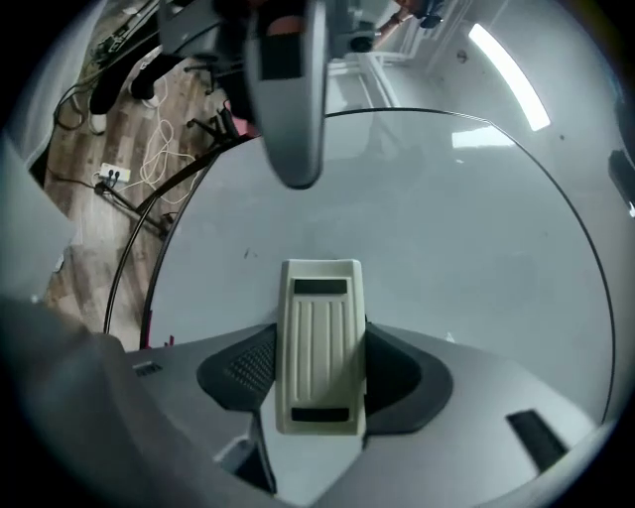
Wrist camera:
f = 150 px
### Which one's nearer, the cream eraser seen at (319,347) or the whiteboard seen at (428,219)? Answer in JSON.
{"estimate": "cream eraser"}

### Is the surface at (319,314) in excess of 0.1 metres from the lens? Answer in JSON.
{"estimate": false}

### Is the surface at (429,145) set back farther from the camera than the surface at (310,369)? Answer in JSON.
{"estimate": true}

### How far away does the surface at (317,370) sit from the point where this was shot, in m? Answer in JSON.
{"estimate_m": 0.069}

